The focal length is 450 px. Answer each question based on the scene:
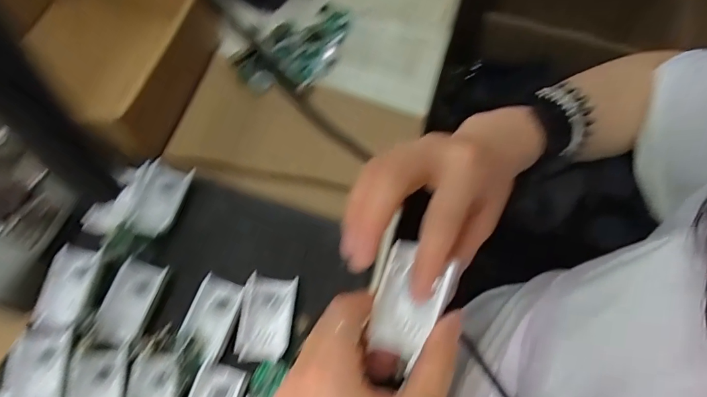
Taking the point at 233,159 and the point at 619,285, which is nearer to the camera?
the point at 619,285

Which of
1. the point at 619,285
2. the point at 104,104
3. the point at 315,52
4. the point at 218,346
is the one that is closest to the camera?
the point at 619,285

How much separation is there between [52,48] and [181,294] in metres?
0.347

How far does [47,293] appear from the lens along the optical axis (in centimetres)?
34.3

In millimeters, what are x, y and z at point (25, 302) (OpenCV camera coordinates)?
(-248, 79, 339)

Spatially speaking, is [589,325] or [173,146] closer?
[589,325]

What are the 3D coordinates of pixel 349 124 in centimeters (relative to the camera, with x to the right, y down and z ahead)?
(-0.4, -7.6, 46.3)

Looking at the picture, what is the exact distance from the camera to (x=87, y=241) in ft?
1.198

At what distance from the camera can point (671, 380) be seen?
0.663 feet

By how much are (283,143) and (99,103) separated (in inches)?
11.11

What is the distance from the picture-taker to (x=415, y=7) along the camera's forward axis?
0.621 m

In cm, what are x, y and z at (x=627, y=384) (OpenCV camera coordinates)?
(13.1, 8.9, 21.5)

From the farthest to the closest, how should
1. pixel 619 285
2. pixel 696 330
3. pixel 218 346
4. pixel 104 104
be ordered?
pixel 104 104, pixel 218 346, pixel 619 285, pixel 696 330

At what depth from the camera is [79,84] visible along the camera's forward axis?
0.525m

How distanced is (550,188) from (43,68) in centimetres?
54.6

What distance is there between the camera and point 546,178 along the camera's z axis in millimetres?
314

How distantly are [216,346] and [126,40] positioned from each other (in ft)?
1.191

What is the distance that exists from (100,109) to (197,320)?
34.5 centimetres

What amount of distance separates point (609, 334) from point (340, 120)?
1.019 feet

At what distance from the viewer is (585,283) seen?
26.3 cm

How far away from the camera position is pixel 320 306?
13.76 inches

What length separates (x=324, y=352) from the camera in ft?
0.641

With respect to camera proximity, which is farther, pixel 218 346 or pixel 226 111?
pixel 226 111
